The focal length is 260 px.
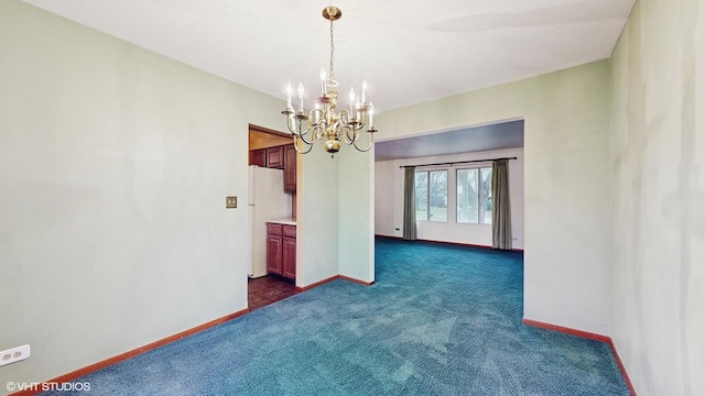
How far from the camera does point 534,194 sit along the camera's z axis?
8.54 feet

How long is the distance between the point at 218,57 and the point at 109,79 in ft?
2.66

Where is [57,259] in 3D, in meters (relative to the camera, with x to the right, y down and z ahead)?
(-1.99, 0.41, 1.77)

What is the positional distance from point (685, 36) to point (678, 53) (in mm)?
79

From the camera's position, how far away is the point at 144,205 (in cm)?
217

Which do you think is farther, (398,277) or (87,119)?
(398,277)

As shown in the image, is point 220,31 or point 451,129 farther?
point 451,129

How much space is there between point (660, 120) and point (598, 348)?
1.93 meters

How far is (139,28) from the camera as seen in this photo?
6.25 feet

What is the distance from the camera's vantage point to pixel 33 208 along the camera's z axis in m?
1.68

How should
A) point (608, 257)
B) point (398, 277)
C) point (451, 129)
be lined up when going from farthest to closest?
point (398, 277)
point (451, 129)
point (608, 257)

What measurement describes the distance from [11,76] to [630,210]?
13.3ft

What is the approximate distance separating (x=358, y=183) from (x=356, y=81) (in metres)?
1.52

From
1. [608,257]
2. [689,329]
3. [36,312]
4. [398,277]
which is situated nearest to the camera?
[689,329]

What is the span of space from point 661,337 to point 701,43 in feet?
4.34

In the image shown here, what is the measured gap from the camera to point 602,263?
2293 mm

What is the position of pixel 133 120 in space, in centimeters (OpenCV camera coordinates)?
(-175, -62, 210)

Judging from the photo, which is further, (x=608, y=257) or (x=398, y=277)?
(x=398, y=277)

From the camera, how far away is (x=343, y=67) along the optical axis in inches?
96.7

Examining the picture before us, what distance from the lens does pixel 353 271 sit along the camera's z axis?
3936 mm

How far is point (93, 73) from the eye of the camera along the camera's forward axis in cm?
191

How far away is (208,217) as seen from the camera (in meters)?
2.58

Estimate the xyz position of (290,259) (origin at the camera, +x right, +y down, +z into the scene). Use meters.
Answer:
(-0.93, 0.92, 3.92)
